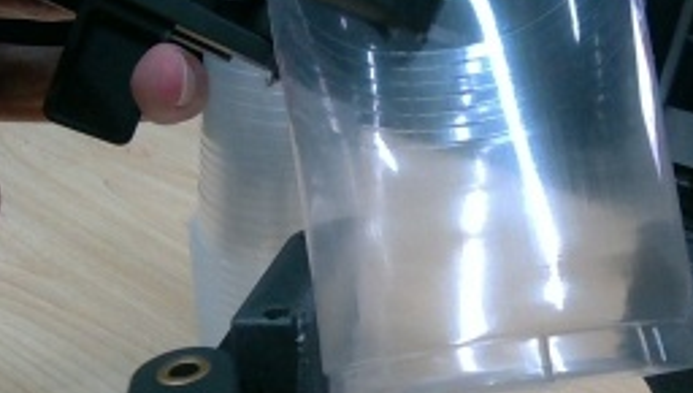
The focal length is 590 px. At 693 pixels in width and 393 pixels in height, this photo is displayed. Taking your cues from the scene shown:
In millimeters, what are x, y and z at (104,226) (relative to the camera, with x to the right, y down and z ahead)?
(-157, 21, 414)

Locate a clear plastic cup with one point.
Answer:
(485, 172)

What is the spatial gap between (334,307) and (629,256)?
0.122ft

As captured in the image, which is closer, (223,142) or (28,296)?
(223,142)

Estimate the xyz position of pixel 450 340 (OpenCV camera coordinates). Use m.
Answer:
(0.012, 0.017, 0.066)

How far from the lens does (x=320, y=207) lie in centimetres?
7.6

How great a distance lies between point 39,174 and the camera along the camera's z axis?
1.569ft

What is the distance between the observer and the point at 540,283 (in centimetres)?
6.6

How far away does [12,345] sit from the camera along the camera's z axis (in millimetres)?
309

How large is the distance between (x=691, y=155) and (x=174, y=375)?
5.676ft

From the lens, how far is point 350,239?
0.073 meters

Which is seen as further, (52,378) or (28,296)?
(28,296)

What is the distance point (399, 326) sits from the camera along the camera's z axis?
6.9cm

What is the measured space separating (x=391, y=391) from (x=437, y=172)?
0.027 metres

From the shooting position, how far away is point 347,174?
0.242 feet

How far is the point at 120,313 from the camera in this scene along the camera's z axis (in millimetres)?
334

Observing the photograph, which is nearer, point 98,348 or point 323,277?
point 323,277
